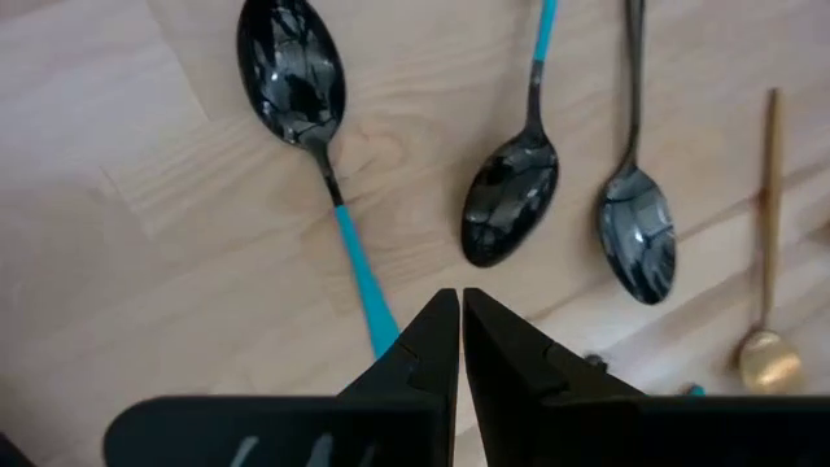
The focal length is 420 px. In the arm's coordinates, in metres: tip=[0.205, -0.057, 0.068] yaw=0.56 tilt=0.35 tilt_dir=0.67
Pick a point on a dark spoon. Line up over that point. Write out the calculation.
Dark spoon: at (636, 226)
Going straight down, the gripper lands at: (379, 230)
Gap right in the image ≈ 0.122 m
Gap up in the image ≈ -0.005 m
Image right, in the arm's axes = (cos(yaw), sin(yaw)) = (cos(0.56), sin(0.56)) = (0.847, 0.531)
Image up, in the arm's axes = (-sin(yaw), cos(yaw)) = (-0.531, 0.847)
Move = gap right × image right + gap up × image up = 0.122 × (0.847, 0.531) + (-0.005) × (-0.531, 0.847) = (0.106, 0.061) m
Goal = tip + move = (0.205, -0.057) + (0.106, 0.061) = (0.311, 0.004) m
Distance to move = √(0.106² + 0.061²) = 0.122 m
Already lined up (within 0.02 m)? 0.122 ≥ 0.02, so no
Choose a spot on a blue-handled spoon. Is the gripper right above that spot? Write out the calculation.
Blue-handled spoon: at (318, 156)
Going straight down, the gripper lands at: (379, 230)
Gap right in the image ≈ -0.023 m
Gap up in the image ≈ 0.032 m
Image right, in the arm's axes = (cos(yaw), sin(yaw)) = (cos(0.56), sin(0.56)) = (0.847, 0.531)
Image up, in the arm's axes = (-sin(yaw), cos(yaw)) = (-0.531, 0.847)
Move = gap right × image right + gap up × image up = -0.023 × (0.847, 0.531) + 0.032 × (-0.531, 0.847) = (-0.036, 0.015) m
Goal = tip + move = (0.205, -0.057) + (-0.036, 0.015) = (0.169, -0.042) m
Distance to move = √((-0.036)² + 0.015²) = 0.039 m
Lined up (within 0.02 m)? 0.039 ≥ 0.02, so no
